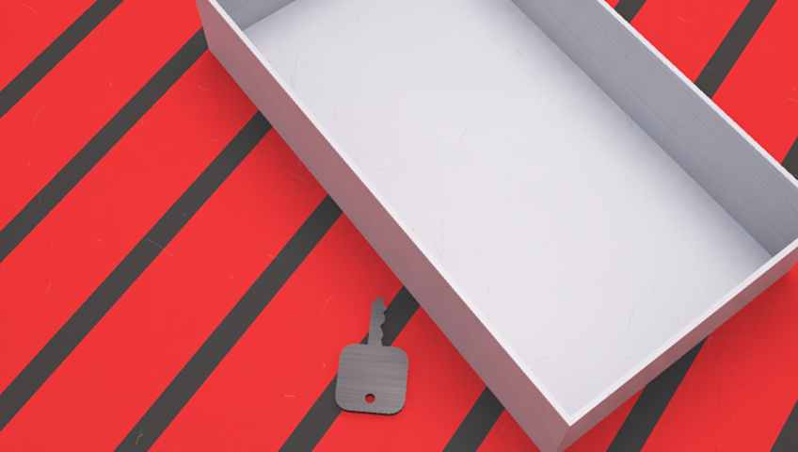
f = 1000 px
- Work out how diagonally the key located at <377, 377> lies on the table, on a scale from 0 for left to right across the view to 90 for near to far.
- ~85°
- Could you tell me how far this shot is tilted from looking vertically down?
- ~27°
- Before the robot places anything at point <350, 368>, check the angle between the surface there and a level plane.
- ~0°
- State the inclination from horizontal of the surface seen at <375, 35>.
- ~0°
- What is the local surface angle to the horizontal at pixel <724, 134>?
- ~90°
